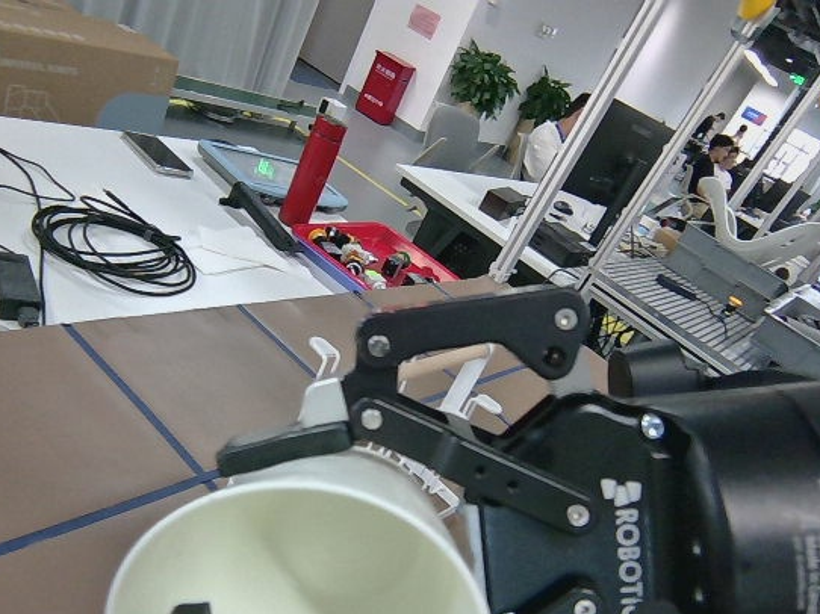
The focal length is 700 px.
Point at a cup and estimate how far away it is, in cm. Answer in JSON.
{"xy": [350, 611], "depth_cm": 20.8}
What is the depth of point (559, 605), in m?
0.192
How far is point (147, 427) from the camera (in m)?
0.653
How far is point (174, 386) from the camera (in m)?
0.719
